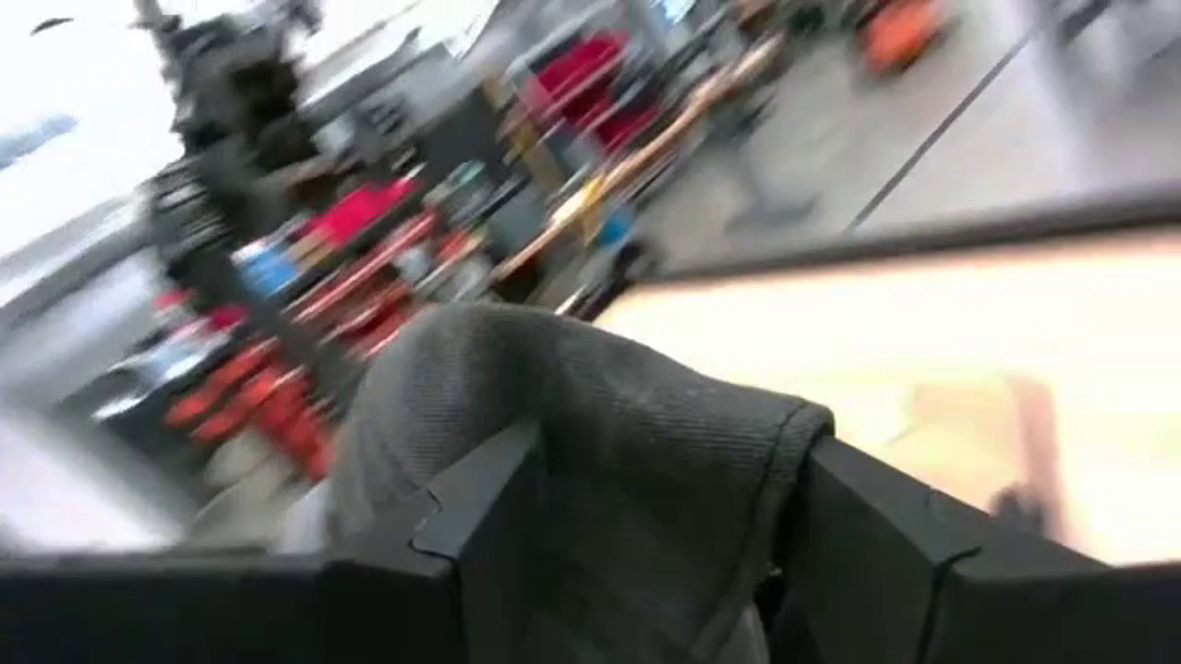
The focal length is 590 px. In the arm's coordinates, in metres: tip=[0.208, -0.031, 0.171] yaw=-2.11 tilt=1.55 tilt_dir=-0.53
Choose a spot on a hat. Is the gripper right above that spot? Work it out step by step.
Hat: at (591, 443)
Spot straight below the gripper: (651, 435)
Offset right in the picture: about -0.006 m
Offset up in the picture: about -0.009 m
Picture right, in the arm's axes = (cos(yaw), sin(yaw)) = (cos(-2.11), sin(-2.11)) = (-0.513, -0.858)
Picture up, in the arm's axes = (-sin(yaw), cos(yaw)) = (0.858, -0.513)
Move = offset right * picture right + offset up * picture up = -0.006 * (-0.513, -0.858) + (-0.009) * (0.858, -0.513) = (-0.005, 0.010) m
Goal = tip + move = (0.208, -0.031) + (-0.005, 0.010) = (0.203, -0.021) m
Length of the move = sqrt((-0.005)^2 + 0.010^2) = 0.011 m
Lined up (within 0.02 m)? 0.011 < 0.02, so yes
